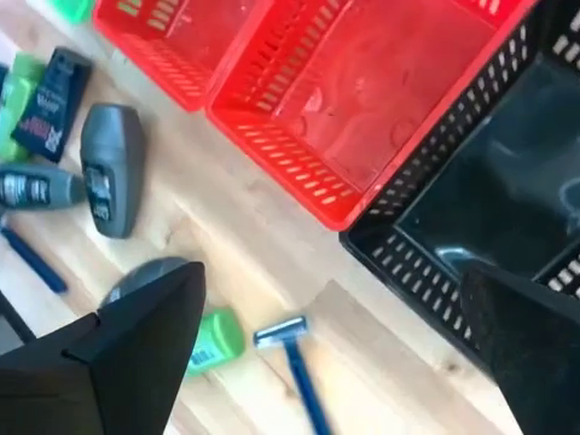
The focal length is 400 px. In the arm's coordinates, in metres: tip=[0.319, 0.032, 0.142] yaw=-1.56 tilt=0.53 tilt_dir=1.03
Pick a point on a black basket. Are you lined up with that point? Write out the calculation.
Black basket: at (540, 185)
Where the gripper would land: (427, 226)
Gap right in the image ≈ 0.059 m
Gap up in the image ≈ 0.026 m
Image right, in the arm's axes = (cos(yaw), sin(yaw)) = (cos(-1.56), sin(-1.56)) = (0.011, -1.000)
Image up, in the arm's axes = (-sin(yaw), cos(yaw)) = (1.000, 0.011)
Move = gap right * image right + gap up * image up = 0.059 * (0.011, -1.000) + 0.026 * (1.000, 0.011) = (0.027, -0.059) m
Goal = tip + move = (0.319, 0.032) + (0.027, -0.059) = (0.346, -0.027) m
Distance to move = sqrt(0.027^2 + (-0.059)^2) = 0.065 m
Lined up (within 0.02 m)? 0.065 >= 0.02, so no
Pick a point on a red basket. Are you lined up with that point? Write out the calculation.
Red basket: at (347, 67)
Where the gripper would land: (427, 226)
Gap right in the image ≈ -0.053 m
Gap up in the image ≈ 0.102 m
Image right, in the arm's axes = (cos(yaw), sin(yaw)) = (cos(-1.56), sin(-1.56)) = (0.011, -1.000)
Image up, in the arm's axes = (-sin(yaw), cos(yaw)) = (1.000, 0.011)
Move = gap right * image right + gap up * image up = -0.053 * (0.011, -1.000) + 0.102 * (1.000, 0.011) = (0.101, 0.054) m
Goal = tip + move = (0.319, 0.032) + (0.101, 0.054) = (0.420, 0.086) m
Distance to move = sqrt(0.101^2 + 0.054^2) = 0.115 m
Lined up (within 0.02 m)? 0.115 >= 0.02, so no
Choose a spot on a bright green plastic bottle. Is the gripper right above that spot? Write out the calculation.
Bright green plastic bottle: at (22, 80)
Where the gripper would land: (427, 226)
Gap right in the image ≈ -0.348 m
Gap up in the image ≈ 0.118 m
Image right, in the arm's axes = (cos(yaw), sin(yaw)) = (cos(-1.56), sin(-1.56)) = (0.011, -1.000)
Image up, in the arm's axes = (-sin(yaw), cos(yaw)) = (1.000, 0.011)
Move = gap right * image right + gap up * image up = -0.348 * (0.011, -1.000) + 0.118 * (1.000, 0.011) = (0.114, 0.349) m
Goal = tip + move = (0.319, 0.032) + (0.114, 0.349) = (0.433, 0.381) m
Distance to move = sqrt(0.114^2 + 0.349^2) = 0.367 m
Lined up (within 0.02 m)? 0.367 >= 0.02, so no
